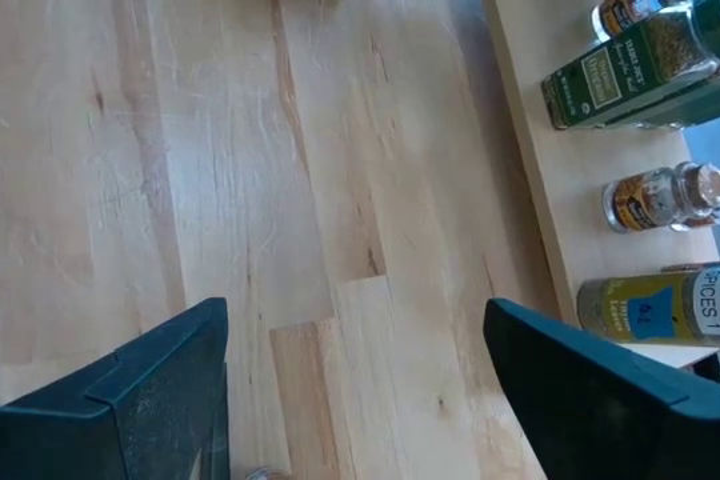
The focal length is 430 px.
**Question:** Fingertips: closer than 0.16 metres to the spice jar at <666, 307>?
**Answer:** nope

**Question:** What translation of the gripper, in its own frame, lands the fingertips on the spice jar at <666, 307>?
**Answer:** 0.189 metres to the right / 0.066 metres down / 0.120 metres forward

